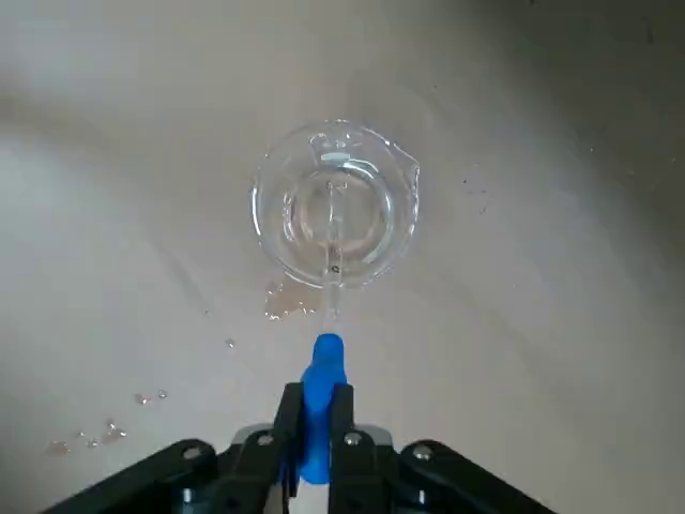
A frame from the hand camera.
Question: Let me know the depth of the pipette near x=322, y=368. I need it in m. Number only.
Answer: 0.155

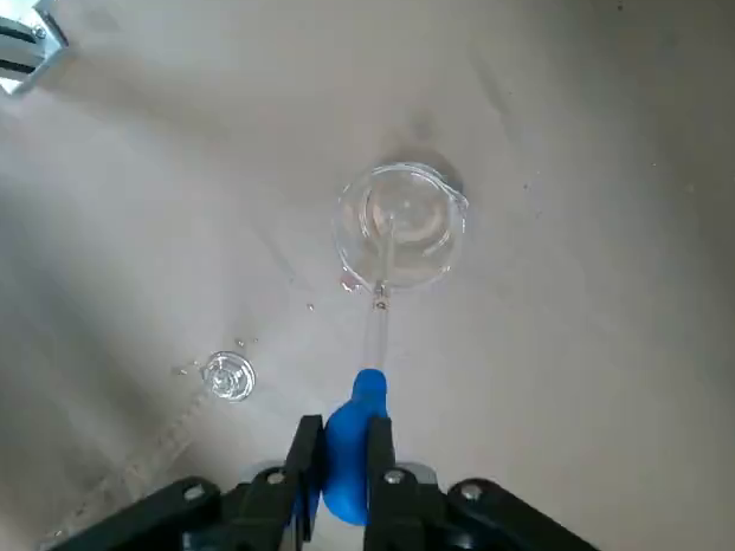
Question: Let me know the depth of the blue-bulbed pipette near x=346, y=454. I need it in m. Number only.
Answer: 0.138

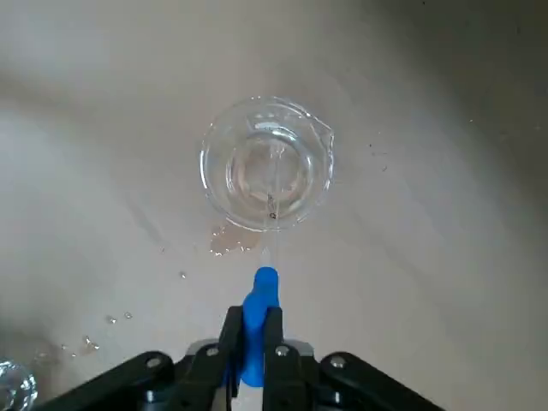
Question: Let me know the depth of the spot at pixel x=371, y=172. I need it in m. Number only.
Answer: 0.343

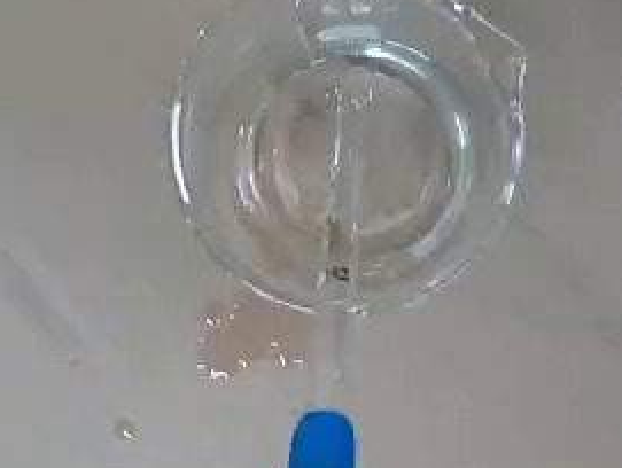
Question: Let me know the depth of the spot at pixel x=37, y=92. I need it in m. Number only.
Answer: 0.354

